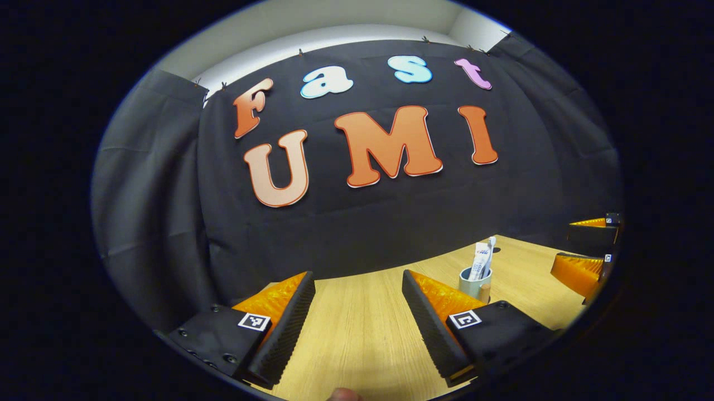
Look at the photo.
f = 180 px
camera-to-cup distance = 30.2 centimetres
deeper object, the spot at (390, 304) vs the spot at (388, 223) = the spot at (388, 223)
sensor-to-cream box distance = not found
the spot at (294, 260) depth (from camera) = 62.9 centimetres
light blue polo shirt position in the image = no light blue polo shirt in view
